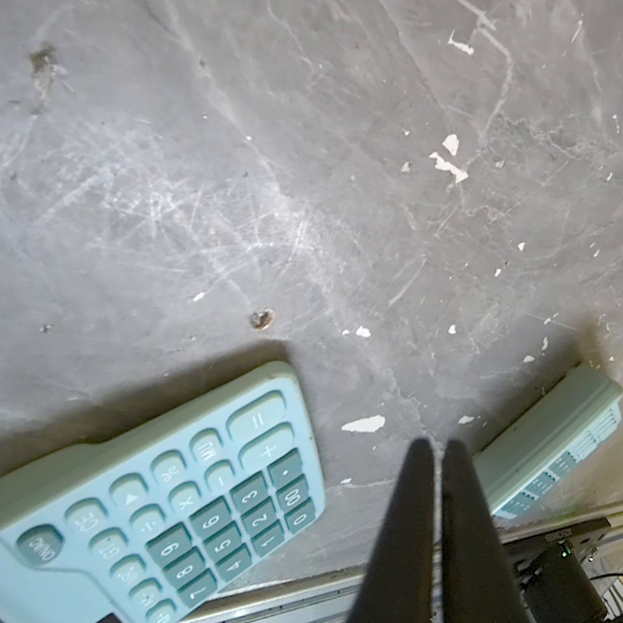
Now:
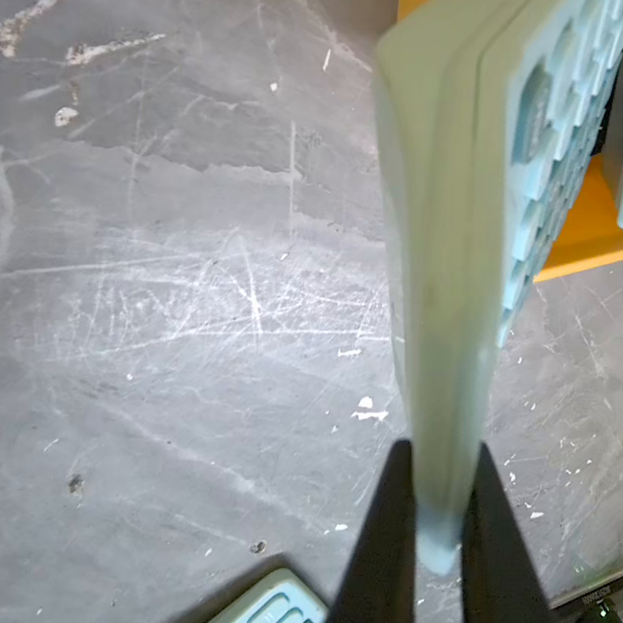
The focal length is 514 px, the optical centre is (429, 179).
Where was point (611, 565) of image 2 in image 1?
[576, 506]
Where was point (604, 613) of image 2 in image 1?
[565, 554]
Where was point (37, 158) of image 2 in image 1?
out of view
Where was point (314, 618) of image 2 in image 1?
[304, 451]
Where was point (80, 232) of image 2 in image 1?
out of view
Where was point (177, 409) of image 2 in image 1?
[231, 2]
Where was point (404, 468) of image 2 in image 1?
on the gripper
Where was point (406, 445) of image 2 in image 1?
on the gripper
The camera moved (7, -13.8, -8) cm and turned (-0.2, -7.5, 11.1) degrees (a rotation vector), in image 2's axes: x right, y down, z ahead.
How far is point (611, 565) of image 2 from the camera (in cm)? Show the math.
Match in image 1: (576, 506)
Lens distortion: small, but non-square pixels can throw off triangulation
Depth by eye ≈ 57.2 cm
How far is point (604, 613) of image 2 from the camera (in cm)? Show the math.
Match in image 1: (565, 554)
Lens distortion: small, but non-square pixels can throw off triangulation
Depth by eye ≈ 55.6 cm
